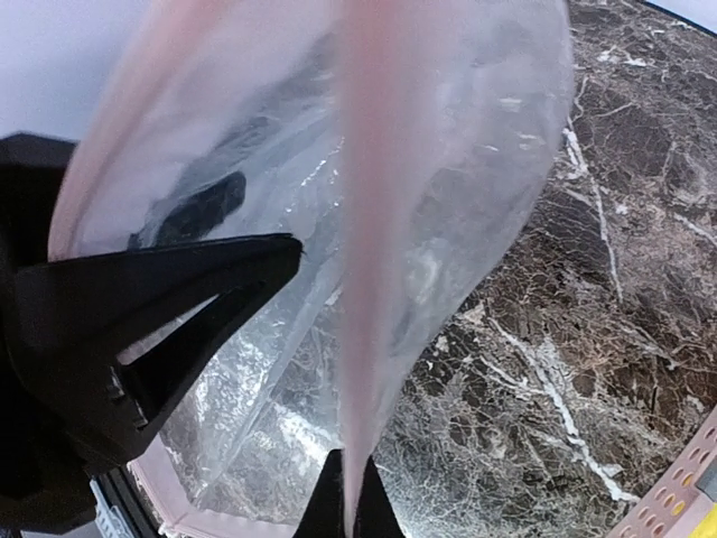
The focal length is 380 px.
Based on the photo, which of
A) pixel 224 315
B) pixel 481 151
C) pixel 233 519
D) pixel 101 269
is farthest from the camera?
pixel 233 519

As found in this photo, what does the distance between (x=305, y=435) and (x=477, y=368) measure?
134 millimetres

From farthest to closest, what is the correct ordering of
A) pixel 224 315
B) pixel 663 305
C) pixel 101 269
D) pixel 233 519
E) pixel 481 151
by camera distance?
pixel 233 519 > pixel 481 151 > pixel 663 305 > pixel 224 315 > pixel 101 269

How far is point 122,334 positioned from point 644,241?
27.5 cm

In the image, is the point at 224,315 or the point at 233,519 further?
the point at 233,519

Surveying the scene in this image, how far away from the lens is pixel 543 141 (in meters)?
0.244

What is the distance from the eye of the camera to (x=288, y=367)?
27.7 centimetres

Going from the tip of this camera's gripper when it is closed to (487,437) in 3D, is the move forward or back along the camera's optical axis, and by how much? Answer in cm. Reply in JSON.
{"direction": "forward", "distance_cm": 12.1}

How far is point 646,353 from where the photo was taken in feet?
0.600

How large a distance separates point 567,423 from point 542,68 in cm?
26.1

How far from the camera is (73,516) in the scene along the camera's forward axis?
0.065 m

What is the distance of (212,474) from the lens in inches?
11.65

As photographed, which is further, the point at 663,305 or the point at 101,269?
the point at 663,305

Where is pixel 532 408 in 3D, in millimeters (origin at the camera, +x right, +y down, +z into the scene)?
(114, 85, 207)

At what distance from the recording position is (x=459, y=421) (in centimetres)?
22.5

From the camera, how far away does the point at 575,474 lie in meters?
0.183

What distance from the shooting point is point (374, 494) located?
7.0 centimetres

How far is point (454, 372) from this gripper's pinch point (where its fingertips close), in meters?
0.158

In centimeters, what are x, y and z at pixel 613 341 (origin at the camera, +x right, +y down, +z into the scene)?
(16.3, 4.4, 19.5)

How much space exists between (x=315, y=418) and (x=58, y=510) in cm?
21.3

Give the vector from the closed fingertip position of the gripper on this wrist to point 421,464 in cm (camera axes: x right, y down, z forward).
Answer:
(4.8, 7.6, 13.3)

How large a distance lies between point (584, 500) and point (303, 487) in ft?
0.653

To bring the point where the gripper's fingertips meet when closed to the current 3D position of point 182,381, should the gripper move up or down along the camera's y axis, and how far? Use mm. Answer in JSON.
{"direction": "up", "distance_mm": 19}

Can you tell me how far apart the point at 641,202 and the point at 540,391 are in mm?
145

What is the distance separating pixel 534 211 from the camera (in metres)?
0.238

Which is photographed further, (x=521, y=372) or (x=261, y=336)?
(x=261, y=336)

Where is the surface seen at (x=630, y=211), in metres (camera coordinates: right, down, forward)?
(0.189, -0.039, 0.208)
